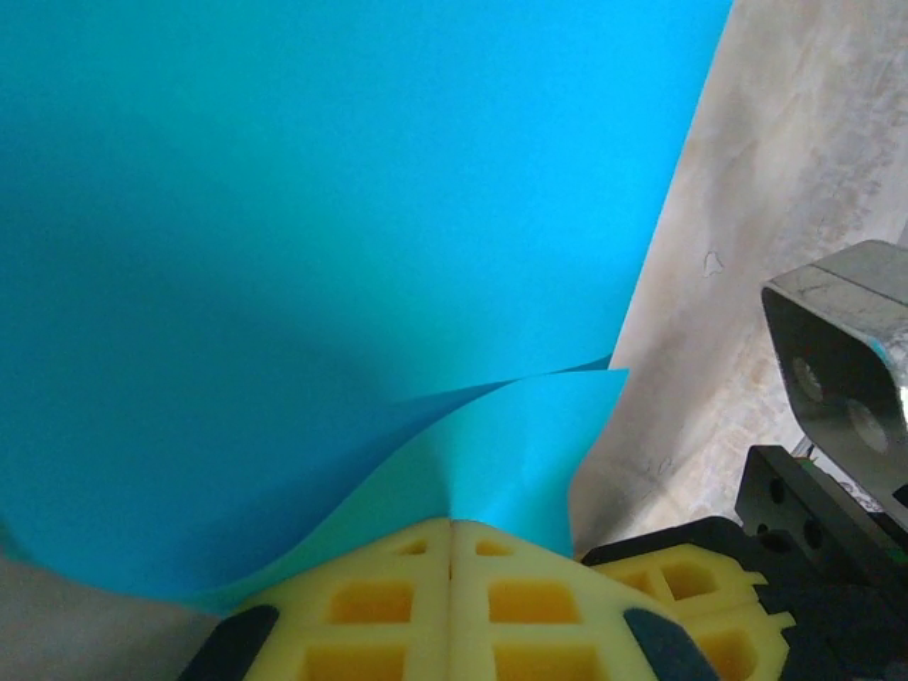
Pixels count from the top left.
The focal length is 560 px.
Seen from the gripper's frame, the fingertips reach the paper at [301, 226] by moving 0.014 m to the left, 0.059 m up and 0.019 m back.
